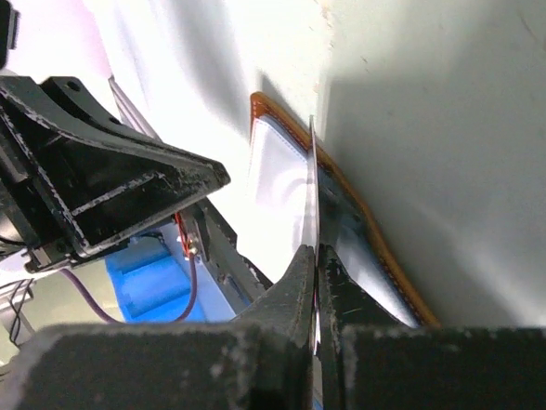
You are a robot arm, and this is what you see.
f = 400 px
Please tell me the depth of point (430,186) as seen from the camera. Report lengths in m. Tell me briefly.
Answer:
Point (430,186) sits 0.113 m from the camera.
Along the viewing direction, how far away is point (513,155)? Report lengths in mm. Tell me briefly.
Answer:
The distance from the camera to point (513,155) is 86 mm.
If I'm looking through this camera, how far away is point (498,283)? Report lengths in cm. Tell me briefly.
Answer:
The depth of point (498,283) is 10.2 cm.
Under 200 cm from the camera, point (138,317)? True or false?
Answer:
True.
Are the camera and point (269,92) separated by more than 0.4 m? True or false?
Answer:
False.
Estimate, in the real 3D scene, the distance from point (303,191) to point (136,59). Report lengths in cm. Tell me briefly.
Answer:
The segment joining point (303,191) and point (136,59) has a length of 33.4 cm.
